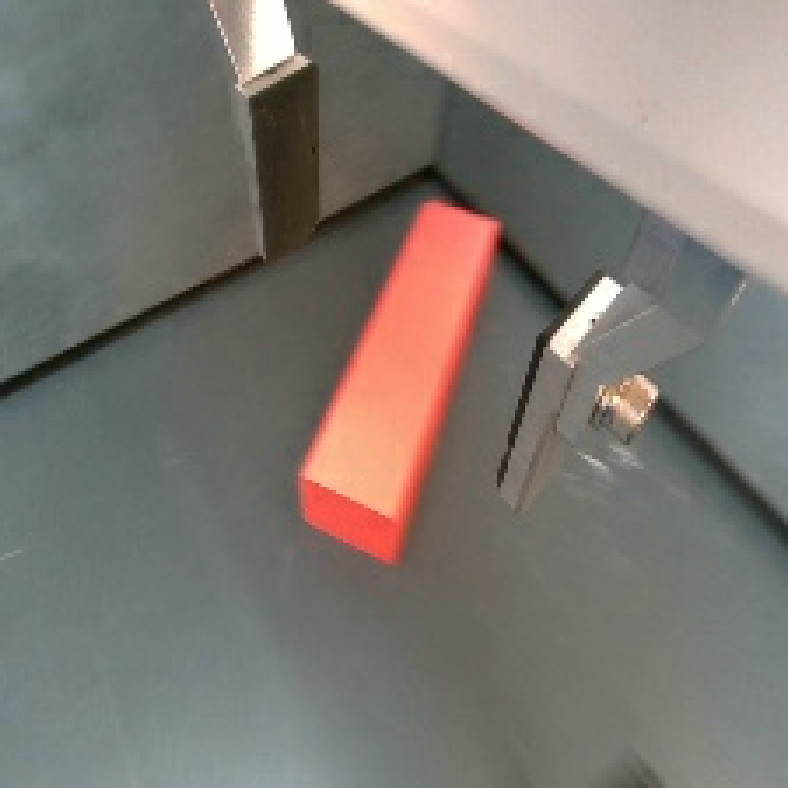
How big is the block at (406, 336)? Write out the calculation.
Real size ≈ 15.1 cm
Edges: (342, 536), (448, 206)
Apparent size = √((448 − 342)² + (536 − 206)²) = 347 px
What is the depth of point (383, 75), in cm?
32.0
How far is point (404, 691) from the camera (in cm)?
19.8
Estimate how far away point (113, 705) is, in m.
0.196
